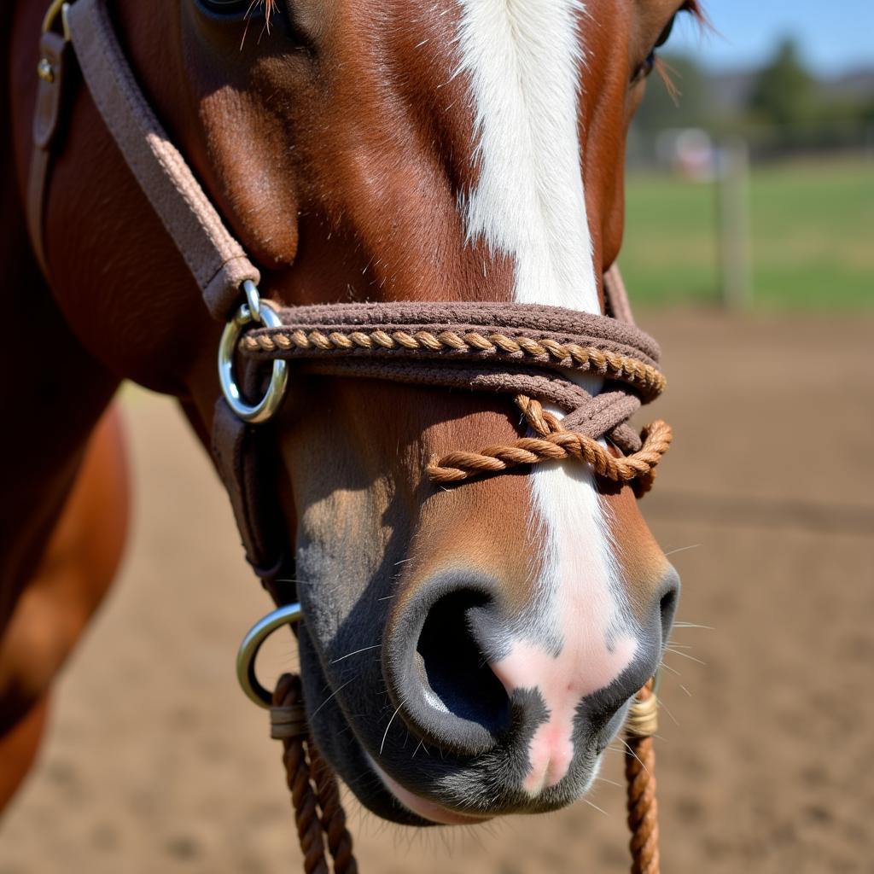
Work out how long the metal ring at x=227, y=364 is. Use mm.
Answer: 61
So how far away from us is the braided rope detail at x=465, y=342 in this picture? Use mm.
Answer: 635
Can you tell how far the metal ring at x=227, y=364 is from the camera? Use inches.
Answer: 27.9
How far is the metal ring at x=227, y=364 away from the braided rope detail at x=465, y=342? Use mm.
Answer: 130
